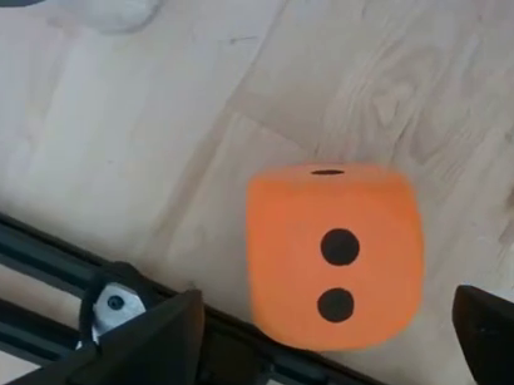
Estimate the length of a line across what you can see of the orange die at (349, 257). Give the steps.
True size ≈ 7.7 cm
Edge pixels: (249, 260), (421, 255)
Size in pixels = √((421 − 249)² + (260 − 255)²) = 172 px
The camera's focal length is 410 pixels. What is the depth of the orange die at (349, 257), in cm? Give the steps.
Depth = focal length × true size / size in pixels = 410 × 7.7 / 172 = 18.4 cm
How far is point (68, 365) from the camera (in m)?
0.066
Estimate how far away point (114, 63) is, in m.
0.220
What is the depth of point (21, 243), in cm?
21.3
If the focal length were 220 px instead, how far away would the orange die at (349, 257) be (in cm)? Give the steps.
Depth = focal length × true size / size in pixels = 220 × 7.7 / 172 = 9.8 cm
